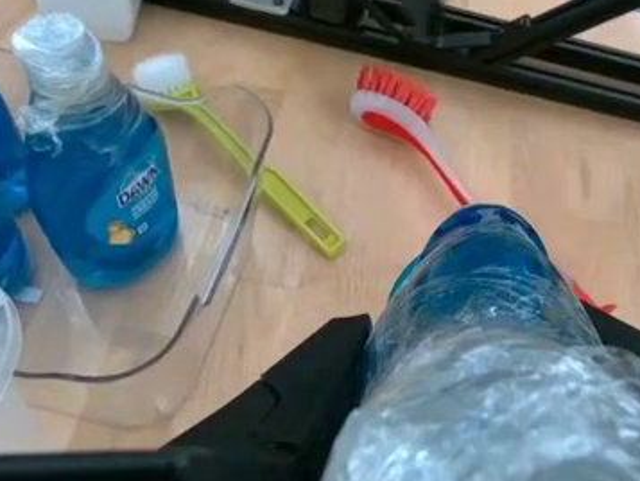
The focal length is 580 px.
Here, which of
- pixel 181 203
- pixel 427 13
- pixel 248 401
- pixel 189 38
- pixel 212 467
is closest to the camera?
pixel 212 467

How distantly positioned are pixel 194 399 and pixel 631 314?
29.1 cm

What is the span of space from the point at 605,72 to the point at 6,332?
504 mm

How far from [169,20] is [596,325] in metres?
0.486

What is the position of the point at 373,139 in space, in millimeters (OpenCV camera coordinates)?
(43, -79, 449)

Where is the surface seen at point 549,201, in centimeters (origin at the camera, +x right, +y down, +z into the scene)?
(17.8, -3.0, 43.0)

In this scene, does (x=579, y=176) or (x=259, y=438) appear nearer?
(x=259, y=438)

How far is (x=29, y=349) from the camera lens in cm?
34.5

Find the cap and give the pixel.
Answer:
(547,386)

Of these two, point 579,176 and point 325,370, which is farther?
point 579,176

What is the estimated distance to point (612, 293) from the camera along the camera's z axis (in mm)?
389

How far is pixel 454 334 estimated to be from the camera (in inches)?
2.67

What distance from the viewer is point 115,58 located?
1.543 feet

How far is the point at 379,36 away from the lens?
48.6 centimetres

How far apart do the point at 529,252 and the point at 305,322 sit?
276 millimetres

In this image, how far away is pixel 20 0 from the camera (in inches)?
19.51

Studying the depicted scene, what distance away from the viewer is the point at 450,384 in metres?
0.057

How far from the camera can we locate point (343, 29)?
0.486m
